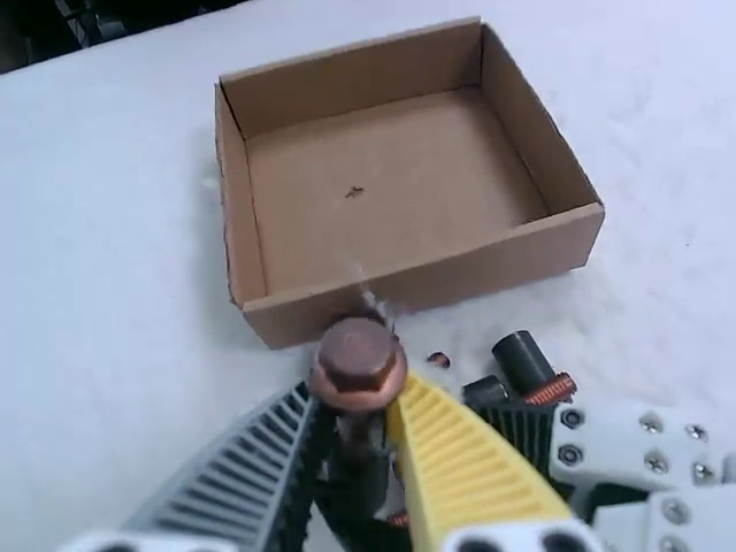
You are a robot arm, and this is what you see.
1. For grasp planning: is the width of the cardboard box at pixel (x=399, y=167) less than 10 in?
1. No 2. Yes
2
2. Considering only the image's vertical axis, to reach the cardboard box at pixel (x=399, y=167), which way does the copper bolt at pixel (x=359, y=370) need to move?
1. down 2. up
2
3. Judging by depth from the camera, is the copper bolt farther or closer than the cardboard box at pixel (x=399, y=167)?
1. closer 2. farther
1
